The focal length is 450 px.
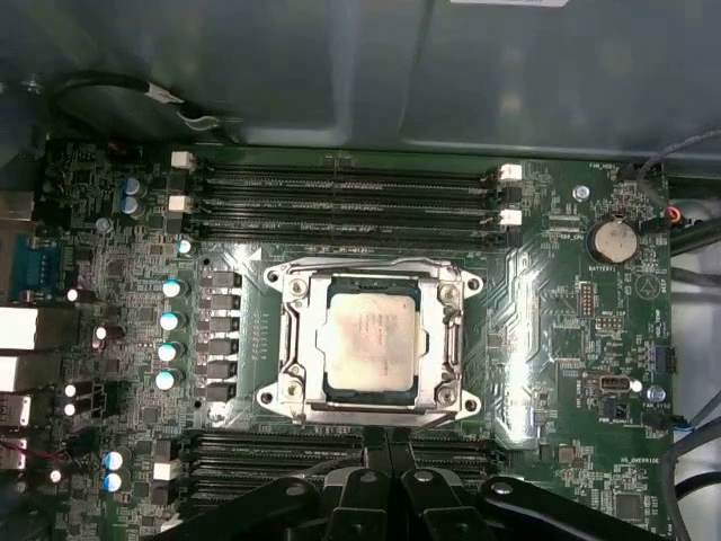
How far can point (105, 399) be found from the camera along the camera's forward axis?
19.6 centimetres

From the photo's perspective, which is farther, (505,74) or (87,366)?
(87,366)

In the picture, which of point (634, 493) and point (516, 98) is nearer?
point (516, 98)

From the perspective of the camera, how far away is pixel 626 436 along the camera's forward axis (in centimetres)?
20.6

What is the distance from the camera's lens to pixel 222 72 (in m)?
0.159

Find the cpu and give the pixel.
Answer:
[372,348]

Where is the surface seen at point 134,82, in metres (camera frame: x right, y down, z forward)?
(-0.083, -0.071, 0.164)

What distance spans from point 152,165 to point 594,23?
18.9 centimetres

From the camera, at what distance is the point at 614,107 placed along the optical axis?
16.7 centimetres

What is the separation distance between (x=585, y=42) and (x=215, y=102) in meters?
0.136

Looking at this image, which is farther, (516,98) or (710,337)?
(710,337)

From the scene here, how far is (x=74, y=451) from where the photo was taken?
0.618ft

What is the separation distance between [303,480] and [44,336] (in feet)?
0.469

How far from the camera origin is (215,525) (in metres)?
0.088

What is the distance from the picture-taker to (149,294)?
208 mm

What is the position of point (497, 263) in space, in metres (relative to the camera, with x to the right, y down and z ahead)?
(0.066, -0.006, 0.212)

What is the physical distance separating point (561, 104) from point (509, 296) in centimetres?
8.6

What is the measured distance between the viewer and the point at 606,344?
0.209m

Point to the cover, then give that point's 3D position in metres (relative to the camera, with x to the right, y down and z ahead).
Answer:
(372, 274), at (0.007, -0.001, 0.206)
